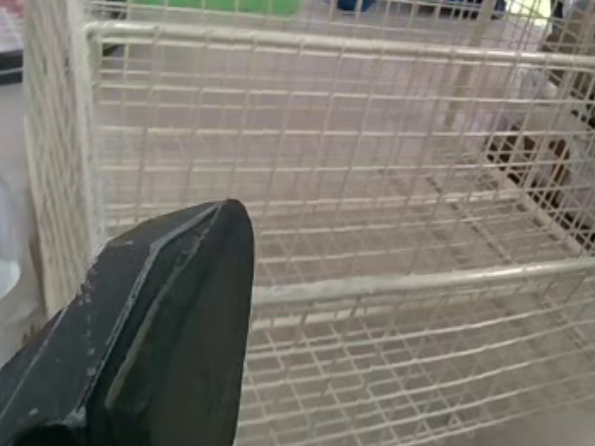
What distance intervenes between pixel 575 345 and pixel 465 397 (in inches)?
2.70

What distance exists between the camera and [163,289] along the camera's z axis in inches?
2.78

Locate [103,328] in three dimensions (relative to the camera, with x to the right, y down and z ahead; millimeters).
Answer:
(-18, 10, 66)

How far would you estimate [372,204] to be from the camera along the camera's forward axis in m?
0.374

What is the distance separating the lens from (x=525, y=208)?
0.398 m

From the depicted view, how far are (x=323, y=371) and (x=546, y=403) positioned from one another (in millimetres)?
92

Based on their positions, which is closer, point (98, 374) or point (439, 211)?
point (98, 374)

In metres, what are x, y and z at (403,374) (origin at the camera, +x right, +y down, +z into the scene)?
(0.043, 0.059, 0.271)

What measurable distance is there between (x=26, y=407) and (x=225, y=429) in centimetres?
3.2

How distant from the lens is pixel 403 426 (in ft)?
0.824

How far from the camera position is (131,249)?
78 mm

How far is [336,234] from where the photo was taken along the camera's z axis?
1.137 feet

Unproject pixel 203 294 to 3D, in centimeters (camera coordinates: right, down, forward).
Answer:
(-1.0, 0.8, 7.7)

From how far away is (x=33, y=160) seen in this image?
11.43 inches

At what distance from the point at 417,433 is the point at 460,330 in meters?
0.058

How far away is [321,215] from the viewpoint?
360 mm

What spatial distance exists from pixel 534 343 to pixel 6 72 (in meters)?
0.346

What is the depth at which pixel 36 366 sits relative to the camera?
65mm
